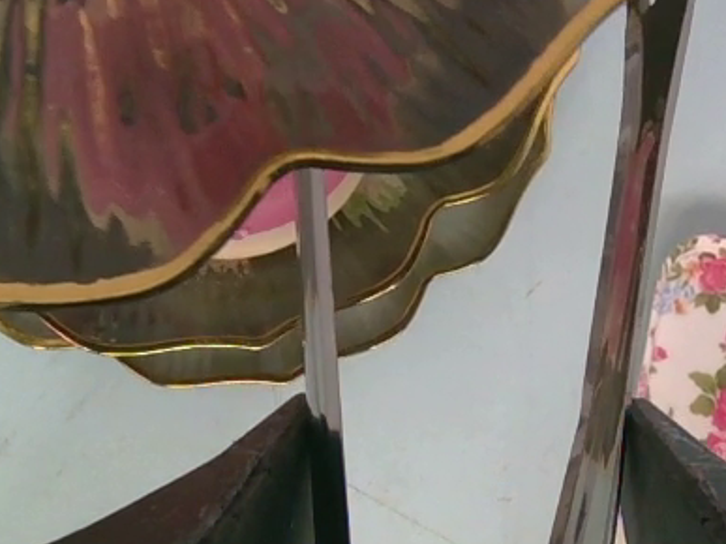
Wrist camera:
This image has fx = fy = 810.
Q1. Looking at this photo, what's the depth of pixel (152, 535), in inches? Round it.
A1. 3 inches

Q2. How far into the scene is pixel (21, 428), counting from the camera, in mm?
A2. 330 millimetres

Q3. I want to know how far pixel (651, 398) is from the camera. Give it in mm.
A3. 332 millimetres

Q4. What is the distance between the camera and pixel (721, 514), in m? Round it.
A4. 0.08 metres

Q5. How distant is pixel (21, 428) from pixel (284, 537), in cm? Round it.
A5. 25 centimetres

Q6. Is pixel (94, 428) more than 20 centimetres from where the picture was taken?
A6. yes

